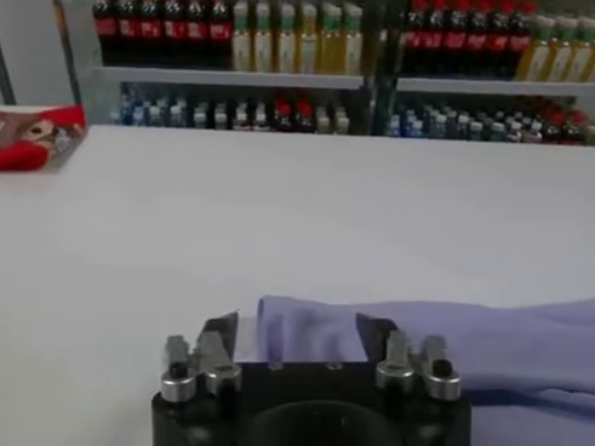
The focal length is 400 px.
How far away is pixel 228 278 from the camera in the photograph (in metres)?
0.33

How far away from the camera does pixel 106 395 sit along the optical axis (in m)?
0.23

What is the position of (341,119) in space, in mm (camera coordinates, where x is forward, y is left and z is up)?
(1440, -153, 367)

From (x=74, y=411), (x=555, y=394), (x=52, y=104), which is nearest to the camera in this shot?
(x=74, y=411)

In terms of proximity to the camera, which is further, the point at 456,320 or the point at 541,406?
the point at 456,320

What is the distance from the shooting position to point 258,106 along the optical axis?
1510 millimetres

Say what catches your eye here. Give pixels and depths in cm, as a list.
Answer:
- shirt [516,339]: 29.9 cm

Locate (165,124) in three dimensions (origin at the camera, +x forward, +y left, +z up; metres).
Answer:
(1.381, 0.465, 0.346)

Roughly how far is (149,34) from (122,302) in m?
1.20

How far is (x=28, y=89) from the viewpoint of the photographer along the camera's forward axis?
75.02 inches

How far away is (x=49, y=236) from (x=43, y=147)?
15.4 cm

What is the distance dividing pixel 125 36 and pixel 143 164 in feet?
3.23

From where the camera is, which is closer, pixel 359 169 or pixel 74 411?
pixel 74 411

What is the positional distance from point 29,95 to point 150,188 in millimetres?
1994

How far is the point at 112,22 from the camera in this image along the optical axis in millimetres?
1216

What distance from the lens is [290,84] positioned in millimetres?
1332

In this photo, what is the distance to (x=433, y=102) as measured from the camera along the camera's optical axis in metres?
1.64

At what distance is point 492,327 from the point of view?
306 millimetres
